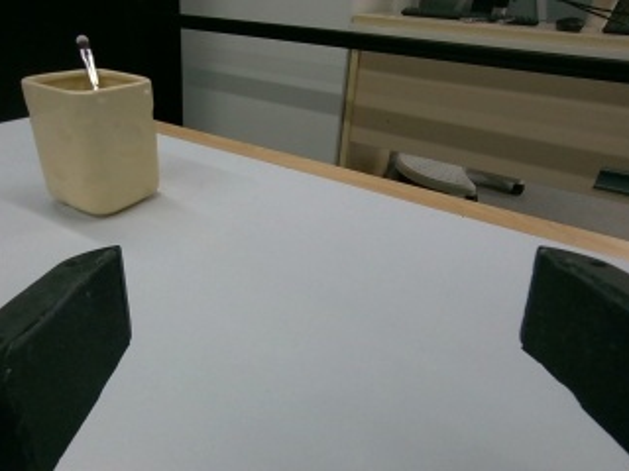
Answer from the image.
What distance separates the point at (195, 67) from the camera?
A: 1732 millimetres
B: 992 millimetres
A
From where this photo was taken, how far away is the point at (547, 313)?
A: 22 millimetres
B: 79 millimetres
C: 42 millimetres
B
How much farther from the camera is the point at (470, 197) than the point at (624, 424)?
A: 3942 millimetres
B: 1844 millimetres
B
does the point at (122, 140) exceed 600 millimetres in distance from the camera
A: Yes
B: No
B
Camera-to-point at (327, 136) range?
A: 3130 millimetres
B: 1611 millimetres
C: 6080 millimetres
D: 11811 millimetres
B
How far off is the point at (521, 55) from whoever took this picture?
A: 1555 millimetres
B: 972 millimetres
C: 608 millimetres
D: 2486 millimetres
B
How far are the point at (195, 67) and the point at (327, 136) from each other?
A: 335 millimetres
B: 639 millimetres
B
